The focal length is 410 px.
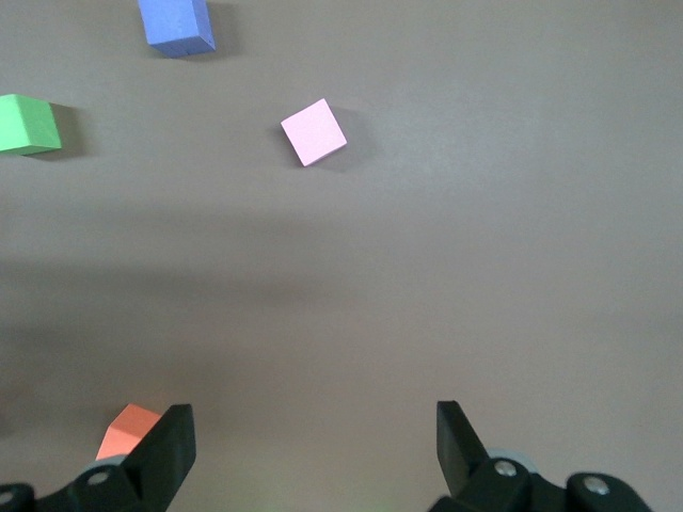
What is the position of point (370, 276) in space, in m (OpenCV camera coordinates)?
(0.038, 0.027, 0.588)

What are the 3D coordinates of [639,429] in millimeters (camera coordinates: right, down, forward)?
(452, 263, 626)

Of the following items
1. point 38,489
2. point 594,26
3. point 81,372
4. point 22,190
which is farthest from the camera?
point 38,489

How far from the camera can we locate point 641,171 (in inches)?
21.73

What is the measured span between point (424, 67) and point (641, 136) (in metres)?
0.304

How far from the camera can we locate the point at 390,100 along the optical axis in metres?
0.541

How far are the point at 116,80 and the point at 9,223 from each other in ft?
0.849

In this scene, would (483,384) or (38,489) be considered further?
(38,489)

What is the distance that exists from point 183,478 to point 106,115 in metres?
0.559

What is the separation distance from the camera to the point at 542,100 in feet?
1.762

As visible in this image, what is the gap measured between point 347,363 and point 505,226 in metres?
0.299

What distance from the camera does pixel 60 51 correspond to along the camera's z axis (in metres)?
0.537

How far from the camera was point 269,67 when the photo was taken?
1.761 ft

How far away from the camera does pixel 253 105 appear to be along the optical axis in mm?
546

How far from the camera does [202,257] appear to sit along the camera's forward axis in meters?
0.587

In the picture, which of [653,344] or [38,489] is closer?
[653,344]

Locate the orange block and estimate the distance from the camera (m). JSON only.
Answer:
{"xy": [133, 429], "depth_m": 0.588}

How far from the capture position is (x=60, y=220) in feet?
1.901
